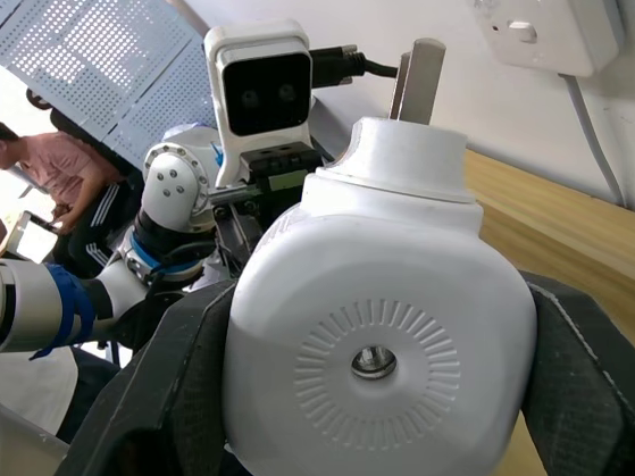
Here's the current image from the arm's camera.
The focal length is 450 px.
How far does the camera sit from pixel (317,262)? roughly 8 centimetres
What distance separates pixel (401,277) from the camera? roughly 8 centimetres
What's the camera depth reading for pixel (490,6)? roughly 29 centimetres
